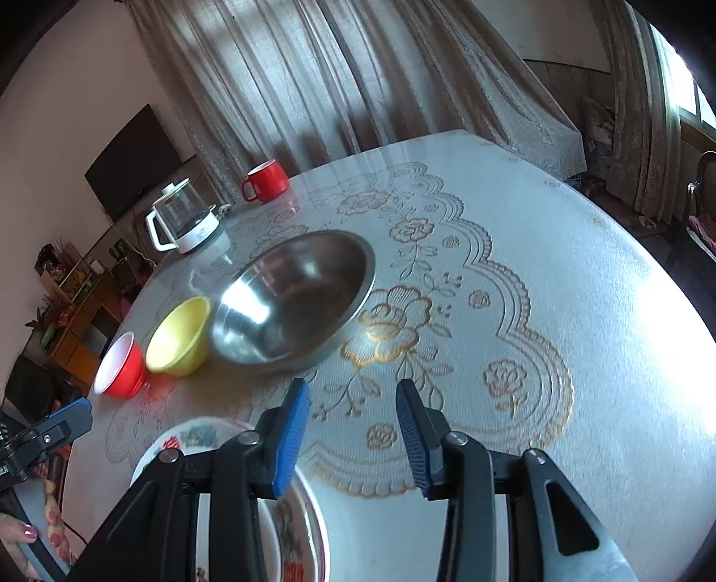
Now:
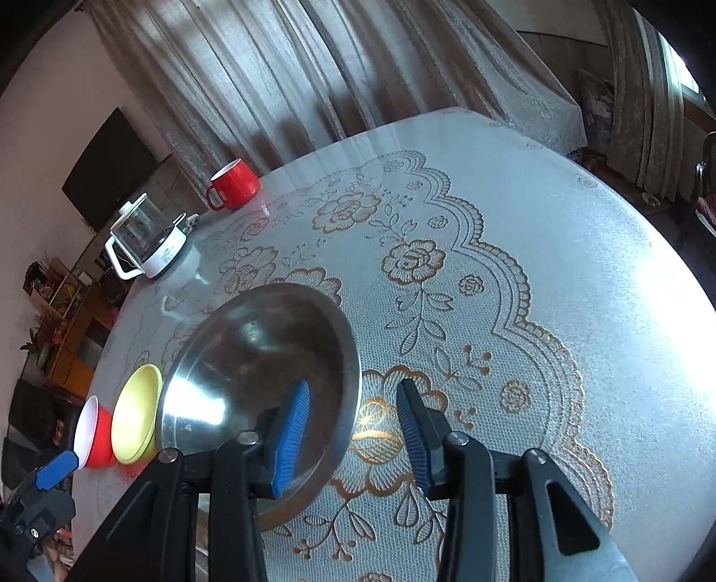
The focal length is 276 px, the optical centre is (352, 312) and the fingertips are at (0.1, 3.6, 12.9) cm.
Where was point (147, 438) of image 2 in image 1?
[184, 350]
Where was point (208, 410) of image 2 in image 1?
[256, 311]
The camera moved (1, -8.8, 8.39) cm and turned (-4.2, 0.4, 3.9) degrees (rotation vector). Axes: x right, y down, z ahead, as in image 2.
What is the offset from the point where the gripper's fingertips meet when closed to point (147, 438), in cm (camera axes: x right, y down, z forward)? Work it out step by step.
Match in image 1: (184, 350)
Lens distortion: too large to triangulate
Depth ≈ 17.9 cm
Right of the camera ≈ -18.6 cm
Down from the camera ≈ 11.4 cm
Offset = (right, down, depth) - fingertips = (-18.6, 11.4, 17.9) - (0.1, 3.6, 12.9) = (-18.7, 7.8, 5.0) cm
Is that point where the fingertips would close? no
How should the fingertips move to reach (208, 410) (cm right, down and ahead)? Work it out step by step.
Match in image 1: (256, 311)
Lens distortion: too large to triangulate
Depth ≈ 19.7 cm
Right of the camera ≈ -12.0 cm
Down from the camera ≈ 8.2 cm
Offset = (right, down, depth) - fingertips = (-12.0, 8.2, 19.7) - (0.1, 3.6, 12.9) = (-12.1, 4.6, 6.8) cm
Is that point where the fingertips would close? no
